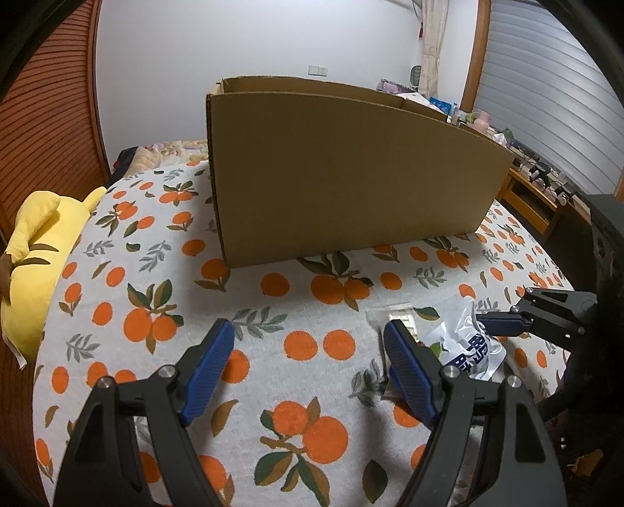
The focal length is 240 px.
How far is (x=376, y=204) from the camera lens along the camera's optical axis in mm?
174

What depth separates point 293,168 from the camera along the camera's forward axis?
0.131m

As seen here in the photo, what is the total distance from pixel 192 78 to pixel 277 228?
6.527 feet

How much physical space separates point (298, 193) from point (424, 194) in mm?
111

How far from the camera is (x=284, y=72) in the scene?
1527 millimetres

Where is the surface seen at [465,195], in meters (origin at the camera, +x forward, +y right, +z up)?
(0.200, 0.157, 0.065)

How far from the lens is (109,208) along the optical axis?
0.212 metres

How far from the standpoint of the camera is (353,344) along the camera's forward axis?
0.475ft

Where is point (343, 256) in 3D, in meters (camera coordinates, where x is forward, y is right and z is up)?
(0.201, 0.028, 0.002)

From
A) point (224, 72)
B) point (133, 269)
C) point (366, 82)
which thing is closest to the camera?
point (133, 269)

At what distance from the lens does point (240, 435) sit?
96mm

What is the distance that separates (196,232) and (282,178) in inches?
4.42

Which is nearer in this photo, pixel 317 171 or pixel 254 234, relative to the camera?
pixel 317 171

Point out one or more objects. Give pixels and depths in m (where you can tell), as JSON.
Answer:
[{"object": "bed cover", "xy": [273, 390], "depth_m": 0.117}, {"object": "yellow plush toy", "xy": [35, 250]}, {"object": "big brown cardboard box", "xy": [351, 176], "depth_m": 0.147}]

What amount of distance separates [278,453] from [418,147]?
20.6cm

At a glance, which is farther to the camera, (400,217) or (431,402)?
(400,217)

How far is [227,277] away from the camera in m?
0.170

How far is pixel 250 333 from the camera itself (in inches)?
5.57
